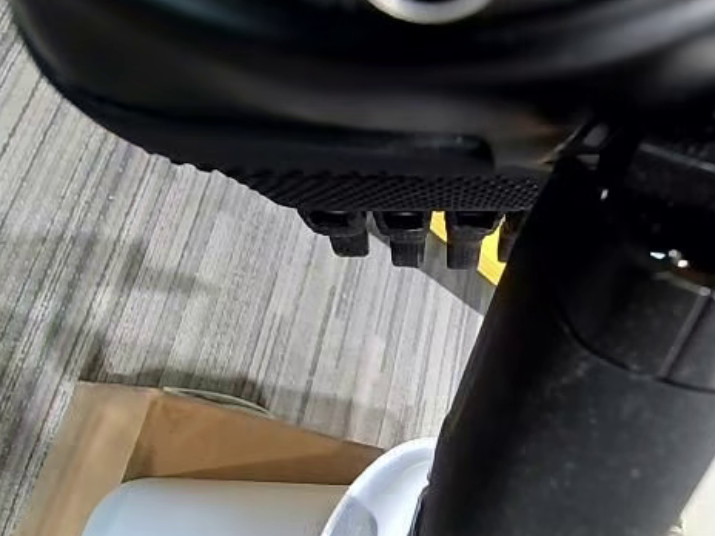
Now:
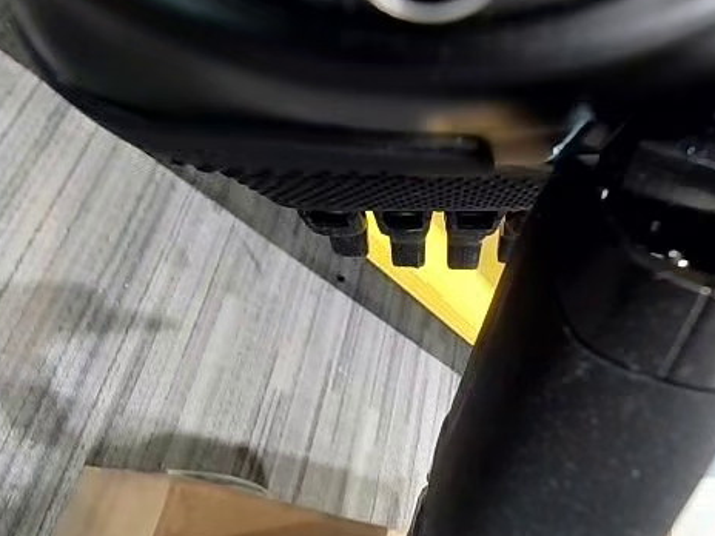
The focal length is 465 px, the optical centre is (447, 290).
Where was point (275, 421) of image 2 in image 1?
[276, 344]
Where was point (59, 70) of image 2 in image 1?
on the gripper
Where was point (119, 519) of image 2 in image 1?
[107, 431]
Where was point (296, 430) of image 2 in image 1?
[298, 354]
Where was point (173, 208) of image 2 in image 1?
hidden
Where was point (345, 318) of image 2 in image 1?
hidden
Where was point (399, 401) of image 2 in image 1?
[407, 330]
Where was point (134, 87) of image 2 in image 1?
on the gripper
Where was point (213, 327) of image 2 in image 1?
[206, 247]
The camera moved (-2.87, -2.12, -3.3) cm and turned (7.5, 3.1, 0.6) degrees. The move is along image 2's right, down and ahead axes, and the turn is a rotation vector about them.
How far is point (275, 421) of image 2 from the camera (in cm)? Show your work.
In image 1: (276, 344)
Lens distortion: small
With the camera's turn undone = (276, 344) rotated by (-7.5, -3.1, -0.6) degrees = (243, 411)
Parallax in x = 243 - 275 = -32 px
Pixels from centre = 243 - 447 = -204 px
Depth = (focal length · move right - pixels from centre · move ahead) / parallax = (465 · (-2.87) - (-204) · (-3.3)) / (-32) = (-1334.55 - 673.2) / (-32) = -2007.75 / (-32) = 62.7 cm
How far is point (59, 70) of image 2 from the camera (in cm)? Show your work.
In image 1: it moves with the camera, so can't triangulate
Depth by eye ≈ 5.2 cm
